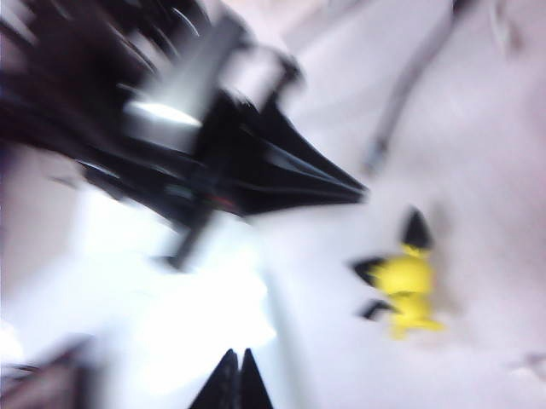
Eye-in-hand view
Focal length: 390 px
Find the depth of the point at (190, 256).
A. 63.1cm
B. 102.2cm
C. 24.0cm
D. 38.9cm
C
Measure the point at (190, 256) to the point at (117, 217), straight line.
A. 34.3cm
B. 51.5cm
A
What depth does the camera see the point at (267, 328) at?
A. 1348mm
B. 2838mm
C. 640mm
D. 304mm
D
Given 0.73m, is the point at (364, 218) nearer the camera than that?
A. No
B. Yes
B
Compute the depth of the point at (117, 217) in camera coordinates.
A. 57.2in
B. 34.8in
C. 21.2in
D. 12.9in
C
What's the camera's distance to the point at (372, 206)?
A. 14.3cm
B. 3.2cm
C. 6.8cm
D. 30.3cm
D
